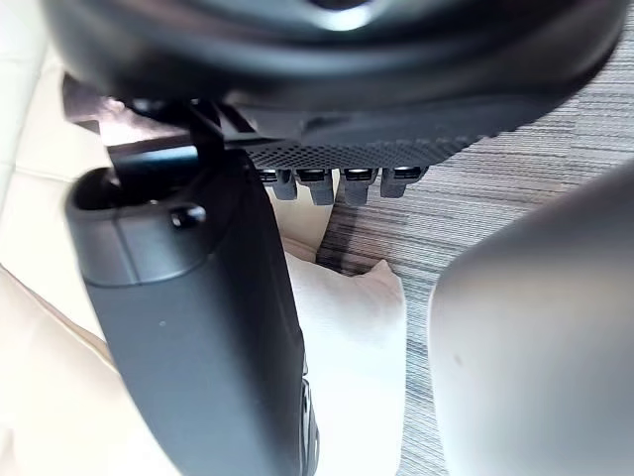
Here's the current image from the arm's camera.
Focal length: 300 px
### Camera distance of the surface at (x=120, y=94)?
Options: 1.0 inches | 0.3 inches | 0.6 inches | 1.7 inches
1.7 inches

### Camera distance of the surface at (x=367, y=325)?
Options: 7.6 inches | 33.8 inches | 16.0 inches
16.0 inches

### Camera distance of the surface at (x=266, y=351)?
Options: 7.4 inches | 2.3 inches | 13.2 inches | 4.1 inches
2.3 inches

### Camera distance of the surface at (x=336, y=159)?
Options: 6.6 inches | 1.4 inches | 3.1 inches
3.1 inches

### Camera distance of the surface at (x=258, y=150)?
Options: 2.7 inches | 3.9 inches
2.7 inches

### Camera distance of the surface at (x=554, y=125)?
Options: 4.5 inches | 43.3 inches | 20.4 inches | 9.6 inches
20.4 inches

